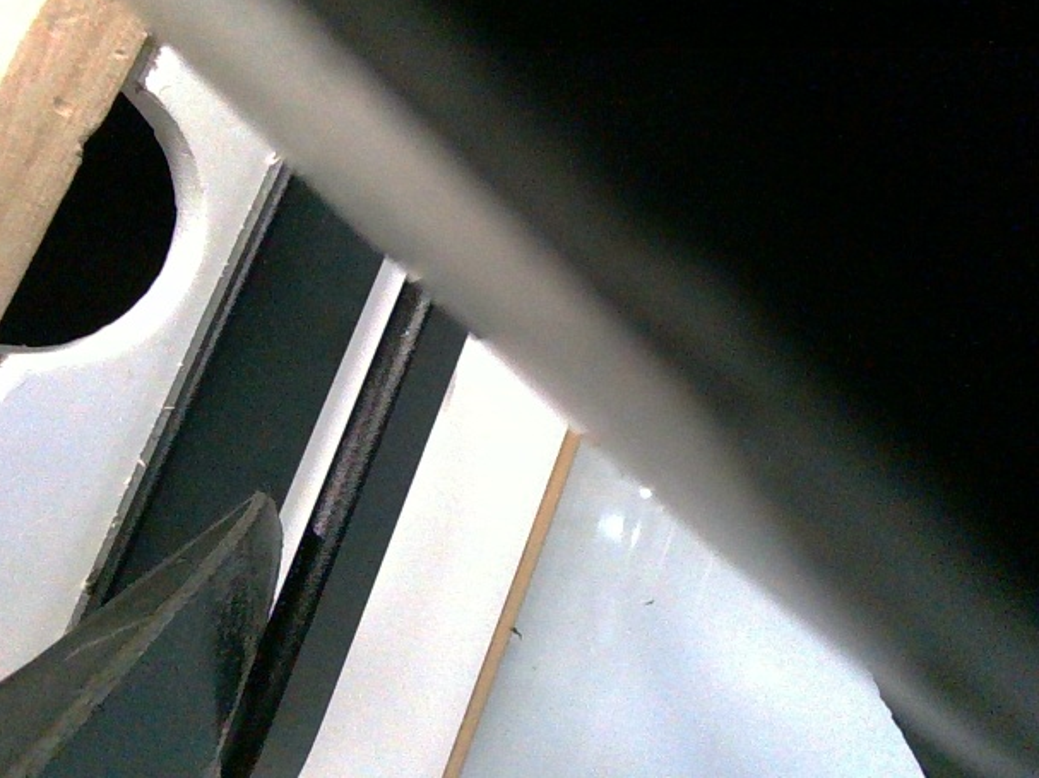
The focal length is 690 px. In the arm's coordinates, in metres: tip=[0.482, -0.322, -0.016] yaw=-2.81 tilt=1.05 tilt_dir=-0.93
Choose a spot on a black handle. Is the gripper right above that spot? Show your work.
Black handle: pixel (356, 489)
Going straight down, the gripper lands at: (722, 620)
Gap right in the image ≈ -0.018 m
Gap up in the image ≈ 0.001 m
Image right, in the arm's axes = (cos(yaw), sin(yaw)) = (cos(-2.81), sin(-2.81)) = (-0.946, -0.326)
Image up, in the arm's axes = (-sin(yaw), cos(yaw)) = (0.326, -0.946)
Move = gap right × image right + gap up × image up = -0.018 × (-0.946, -0.326) + 0.001 × (0.326, -0.946) = (0.017, 0.005) m
Goal = tip + move = (0.482, -0.322) + (0.017, 0.005) = (0.499, -0.317) m
Distance to move = √(0.017² + 0.005²) = 0.018 m
Lined up (within 0.02 m)? 0.018 < 0.02, so yes
